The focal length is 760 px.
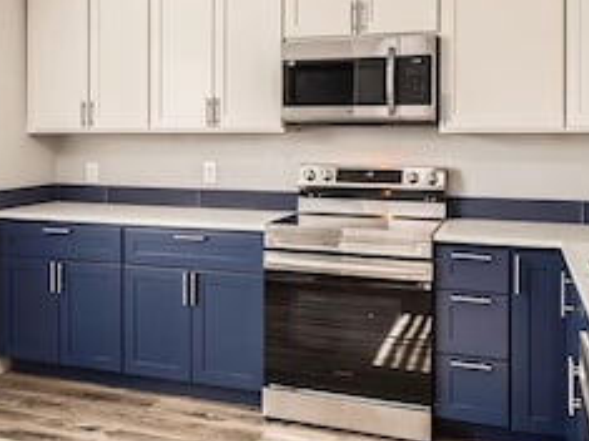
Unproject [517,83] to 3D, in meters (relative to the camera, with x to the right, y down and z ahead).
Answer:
(1.00, -0.63, 3.50)

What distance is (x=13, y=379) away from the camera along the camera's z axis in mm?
4042

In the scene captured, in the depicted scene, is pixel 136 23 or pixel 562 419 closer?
pixel 562 419

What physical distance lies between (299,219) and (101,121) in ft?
4.09

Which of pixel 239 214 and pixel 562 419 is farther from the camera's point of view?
pixel 239 214

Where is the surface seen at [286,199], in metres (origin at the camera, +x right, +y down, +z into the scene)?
(-0.05, -0.13, 4.12)

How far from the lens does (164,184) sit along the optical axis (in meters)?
4.33

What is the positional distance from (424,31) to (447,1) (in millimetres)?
170

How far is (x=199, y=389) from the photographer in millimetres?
3892

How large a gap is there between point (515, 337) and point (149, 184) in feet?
7.06

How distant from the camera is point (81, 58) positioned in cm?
410

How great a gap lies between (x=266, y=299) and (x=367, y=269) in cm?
51

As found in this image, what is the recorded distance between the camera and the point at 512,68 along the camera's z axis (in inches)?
138

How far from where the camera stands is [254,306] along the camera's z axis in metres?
3.67

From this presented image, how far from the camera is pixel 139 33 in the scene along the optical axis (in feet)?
13.0

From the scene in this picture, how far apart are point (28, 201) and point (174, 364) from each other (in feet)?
4.39

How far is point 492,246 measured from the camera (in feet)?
10.8

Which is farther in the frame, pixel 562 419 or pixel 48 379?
pixel 48 379

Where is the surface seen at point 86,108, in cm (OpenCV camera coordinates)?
(-118, -63, 412)

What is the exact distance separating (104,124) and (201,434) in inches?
68.7

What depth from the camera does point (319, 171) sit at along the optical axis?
393 cm
